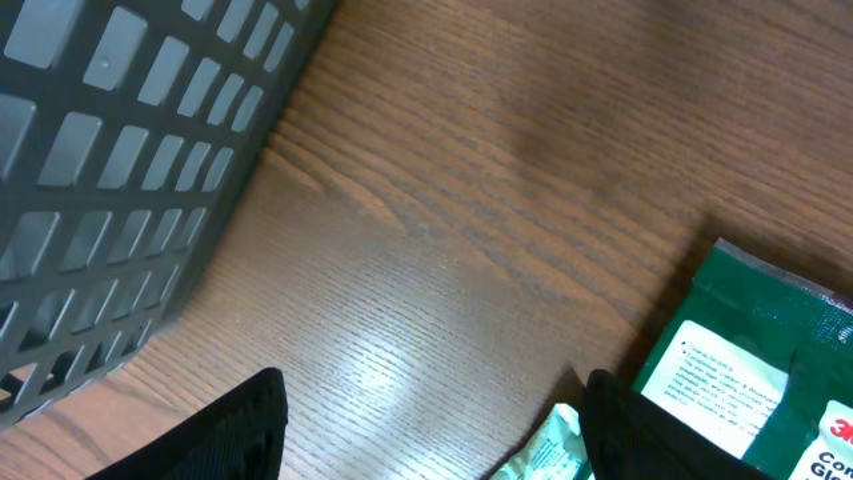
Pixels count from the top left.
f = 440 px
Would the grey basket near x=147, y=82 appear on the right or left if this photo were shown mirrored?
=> Right.
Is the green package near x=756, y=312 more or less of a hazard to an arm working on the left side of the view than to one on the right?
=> Less.
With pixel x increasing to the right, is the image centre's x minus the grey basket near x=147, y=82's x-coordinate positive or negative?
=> Positive.
